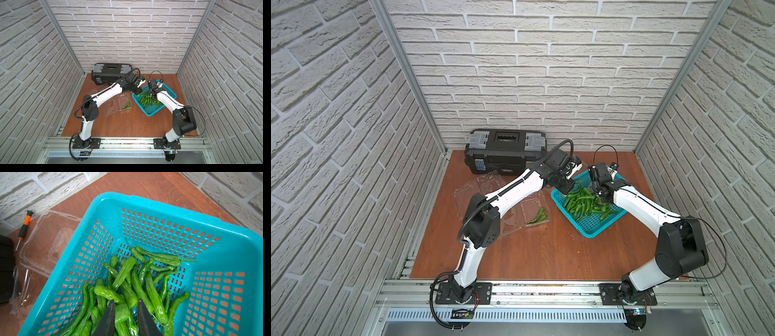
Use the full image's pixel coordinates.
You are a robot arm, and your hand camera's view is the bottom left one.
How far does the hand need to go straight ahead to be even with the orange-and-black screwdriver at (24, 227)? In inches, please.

9.0 in

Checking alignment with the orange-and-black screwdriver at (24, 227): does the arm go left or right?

left

